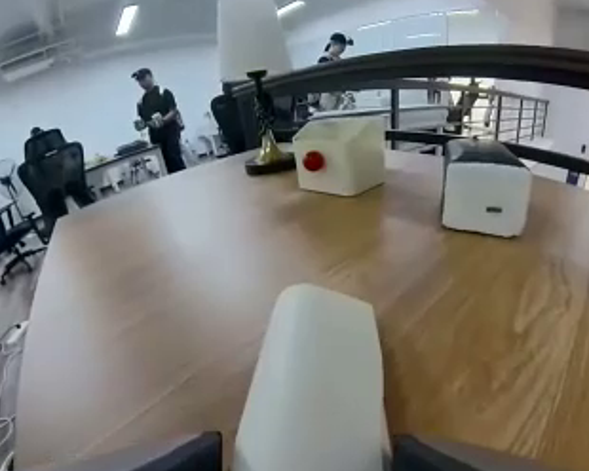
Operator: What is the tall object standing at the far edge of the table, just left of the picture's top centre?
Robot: It is a table lamp with a white shade and a dark and brass-coloured base.
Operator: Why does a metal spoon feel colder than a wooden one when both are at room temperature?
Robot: Metal conducts heat away from your hand faster than wood does.
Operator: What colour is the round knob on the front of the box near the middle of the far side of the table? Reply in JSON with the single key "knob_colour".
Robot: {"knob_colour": "red"}
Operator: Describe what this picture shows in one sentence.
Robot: A wide-angle view across a wooden table holding a lamp and two boxy white objects, with a bright office and two people in the background.
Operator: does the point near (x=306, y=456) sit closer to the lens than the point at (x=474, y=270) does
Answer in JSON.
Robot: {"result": true}
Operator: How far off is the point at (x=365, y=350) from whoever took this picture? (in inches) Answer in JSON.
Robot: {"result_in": 5.5}
